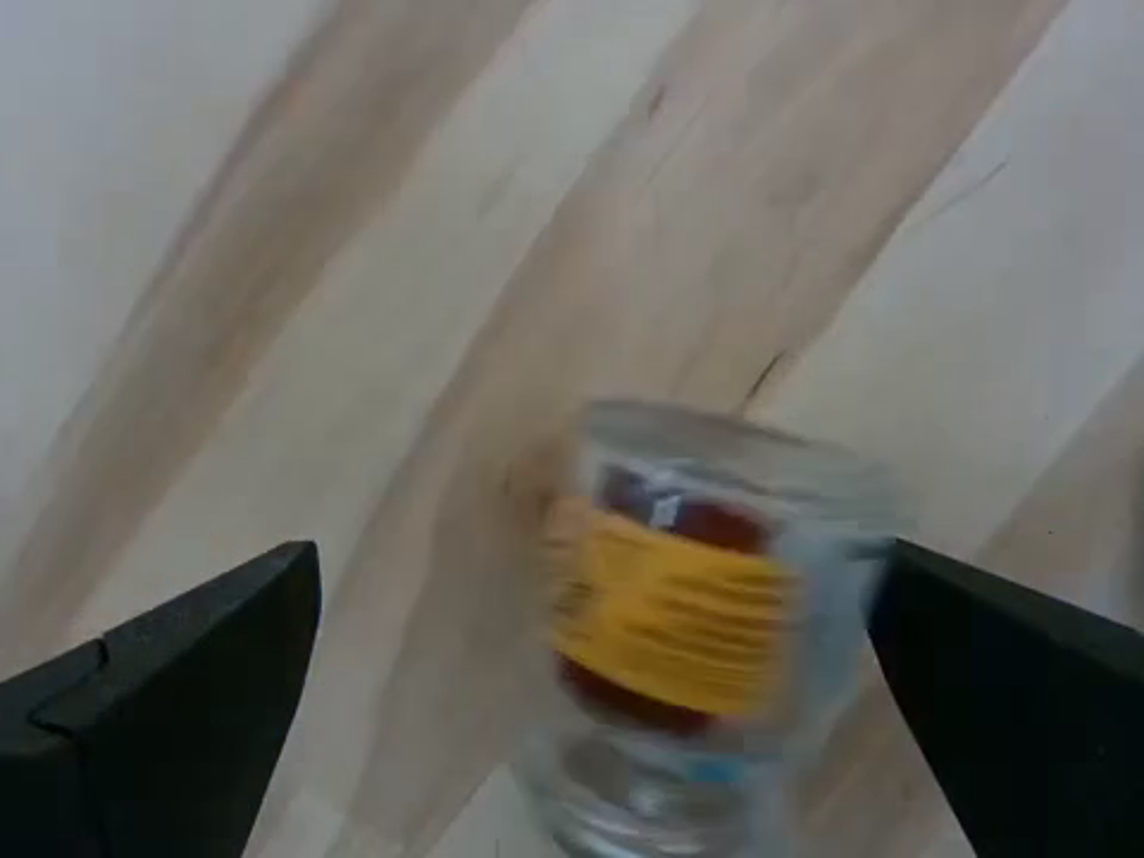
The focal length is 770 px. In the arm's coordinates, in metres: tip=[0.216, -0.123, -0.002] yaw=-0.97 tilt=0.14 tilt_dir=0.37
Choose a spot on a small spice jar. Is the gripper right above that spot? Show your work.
Small spice jar: at (730, 520)
Spot straight below the gripper: (593, 570)
Offset right in the picture ≈ 0.013 m
Offset up in the picture ≈ 0.014 m
Picture right, in the arm's axes = (cos(yaw), sin(yaw)) = (cos(-0.97), sin(-0.97)) = (0.565, -0.825)
Picture up, in the arm's axes = (-sin(yaw), cos(yaw)) = (0.825, 0.565)
Move = offset right · picture right + offset up · picture up = 0.013 · (0.565, -0.825) + 0.014 · (0.825, 0.565) = (0.019, -0.003) m
Target = tip + move = (0.216, -0.123) + (0.019, -0.003) = (0.235, -0.126) m
Distance to move = √(0.019² + (-0.003)²) = 0.019 m
Lined up (within 0.02 m)? 0.019 < 0.02, so yes
